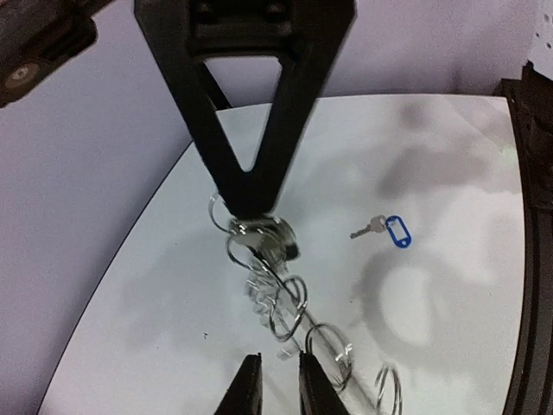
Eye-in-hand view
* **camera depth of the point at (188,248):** 49.7 centimeters
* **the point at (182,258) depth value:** 48.8 centimeters
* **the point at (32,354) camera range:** 44.1 centimeters
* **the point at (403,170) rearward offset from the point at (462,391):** 19.6 centimeters
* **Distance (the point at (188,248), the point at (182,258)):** 2.0 centimeters
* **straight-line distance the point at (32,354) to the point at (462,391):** 75.5 centimeters
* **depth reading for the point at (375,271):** 33.4 centimeters
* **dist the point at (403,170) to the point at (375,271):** 16.3 centimeters
